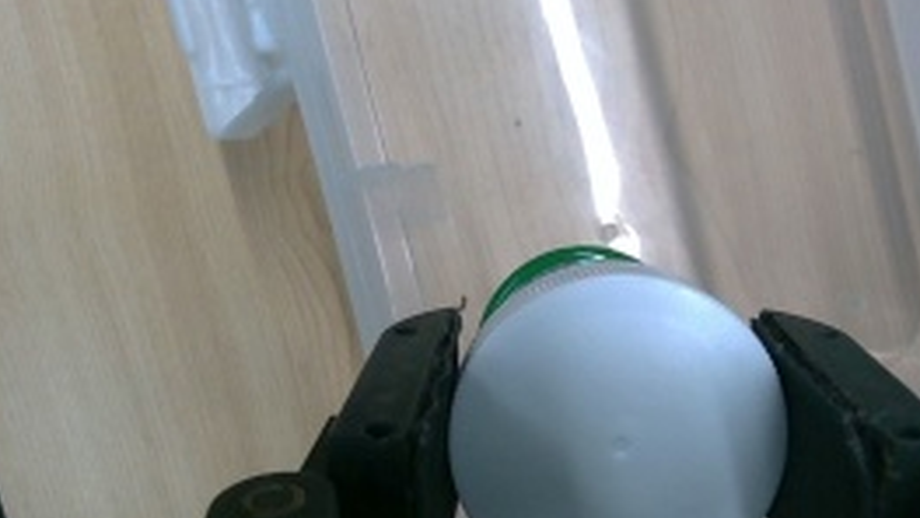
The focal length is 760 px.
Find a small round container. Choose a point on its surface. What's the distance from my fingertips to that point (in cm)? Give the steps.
Where the fingertips would meet: at (601, 365), depth ≈ 11.2 cm
Small round container: at (617, 421), depth ≈ 8.7 cm
Ahead = object depth - fingertip depth = 8.7 - 11.2 = -2.5 cm
Right of the fingertips ≈ 0.0 cm
Down from the fingertips ≈ 0.5 cm
Total distance = √(ahead² + right² + down²) = √((-2.5)² + 0.0² + 0.5²) = 2.5 cm
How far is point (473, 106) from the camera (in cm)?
25.8
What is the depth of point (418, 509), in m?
0.075
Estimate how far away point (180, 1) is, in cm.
20.3
